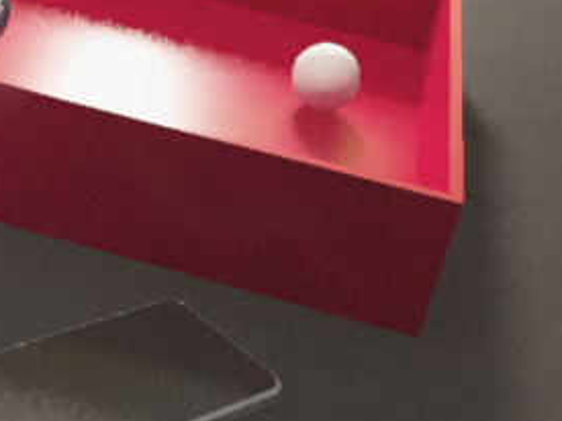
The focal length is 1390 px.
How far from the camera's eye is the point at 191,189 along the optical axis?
0.66 m

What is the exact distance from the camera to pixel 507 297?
742 mm

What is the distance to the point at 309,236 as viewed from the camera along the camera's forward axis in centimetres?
66.6

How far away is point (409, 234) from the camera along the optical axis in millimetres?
660

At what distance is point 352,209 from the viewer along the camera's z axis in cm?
65.8
